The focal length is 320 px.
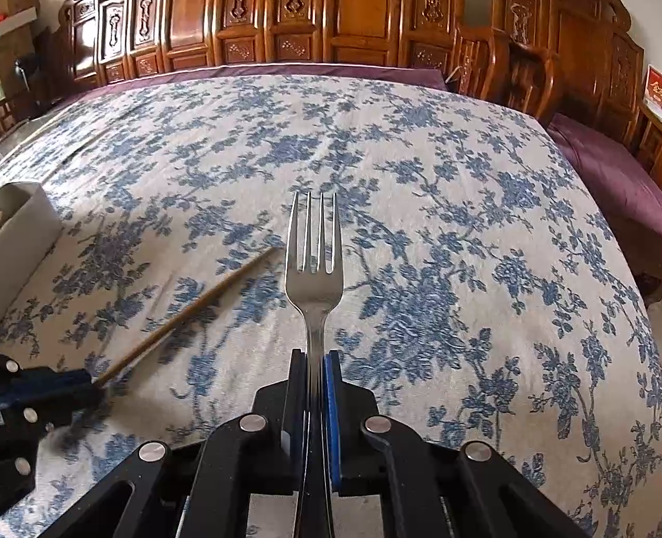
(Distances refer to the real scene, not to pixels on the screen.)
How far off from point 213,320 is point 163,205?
0.439ft

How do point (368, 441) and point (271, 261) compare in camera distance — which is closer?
point (368, 441)

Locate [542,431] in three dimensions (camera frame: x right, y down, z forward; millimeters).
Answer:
(118, 87, 132)

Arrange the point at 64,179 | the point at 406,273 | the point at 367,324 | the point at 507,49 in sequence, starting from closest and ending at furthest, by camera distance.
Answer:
the point at 367,324 < the point at 406,273 < the point at 64,179 < the point at 507,49

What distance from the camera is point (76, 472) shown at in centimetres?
10.5

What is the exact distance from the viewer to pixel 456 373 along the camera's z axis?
15.8cm

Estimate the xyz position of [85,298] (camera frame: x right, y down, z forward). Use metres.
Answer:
(-0.176, 0.020, 0.182)

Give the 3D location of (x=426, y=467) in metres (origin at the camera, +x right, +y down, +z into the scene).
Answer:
(0.022, 0.045, 0.061)

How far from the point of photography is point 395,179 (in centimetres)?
27.4

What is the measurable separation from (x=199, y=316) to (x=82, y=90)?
6.188 feet

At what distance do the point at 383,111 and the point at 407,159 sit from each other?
0.128m

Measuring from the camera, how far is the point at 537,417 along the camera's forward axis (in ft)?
0.452

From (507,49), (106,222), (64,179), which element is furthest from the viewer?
(507,49)

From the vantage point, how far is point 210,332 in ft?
0.561

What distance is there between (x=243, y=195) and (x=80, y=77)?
1.822 metres

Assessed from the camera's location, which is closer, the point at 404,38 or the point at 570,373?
the point at 570,373

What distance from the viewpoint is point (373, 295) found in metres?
0.191

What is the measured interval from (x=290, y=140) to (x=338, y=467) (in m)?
0.314

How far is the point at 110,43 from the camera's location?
1.000m

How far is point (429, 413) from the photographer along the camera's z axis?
0.144m

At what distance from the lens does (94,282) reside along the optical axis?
191mm

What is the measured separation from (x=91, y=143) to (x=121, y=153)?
0.373ft

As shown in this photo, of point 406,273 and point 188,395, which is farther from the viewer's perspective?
point 406,273
